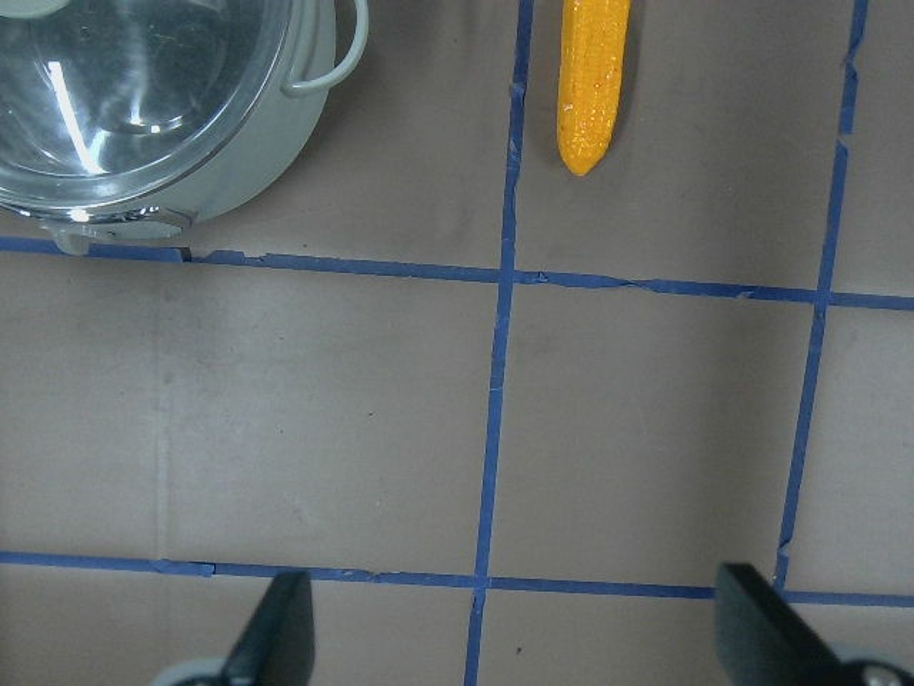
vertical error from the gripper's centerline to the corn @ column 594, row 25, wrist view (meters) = up 0.237
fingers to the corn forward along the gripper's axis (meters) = 0.284
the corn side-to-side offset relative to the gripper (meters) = right 0.073
